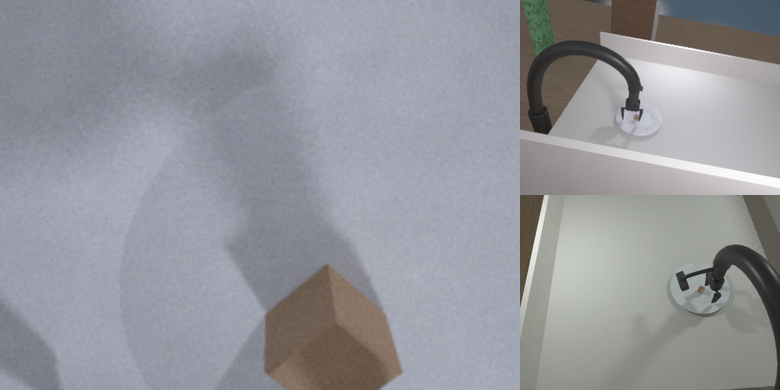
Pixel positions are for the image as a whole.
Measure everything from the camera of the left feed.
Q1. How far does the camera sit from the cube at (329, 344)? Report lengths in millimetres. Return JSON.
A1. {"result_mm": 125}

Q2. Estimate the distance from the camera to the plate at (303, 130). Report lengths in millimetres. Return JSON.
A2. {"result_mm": 127}

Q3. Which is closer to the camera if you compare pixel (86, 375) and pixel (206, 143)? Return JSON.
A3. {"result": "pixel (206, 143)"}

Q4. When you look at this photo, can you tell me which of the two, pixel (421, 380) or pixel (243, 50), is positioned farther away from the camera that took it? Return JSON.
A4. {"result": "pixel (421, 380)"}

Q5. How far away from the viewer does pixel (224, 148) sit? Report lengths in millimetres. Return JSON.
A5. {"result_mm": 129}

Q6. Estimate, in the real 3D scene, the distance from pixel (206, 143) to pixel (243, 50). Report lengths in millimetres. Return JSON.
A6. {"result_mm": 24}

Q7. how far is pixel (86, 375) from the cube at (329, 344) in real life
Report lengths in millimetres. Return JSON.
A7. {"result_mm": 73}

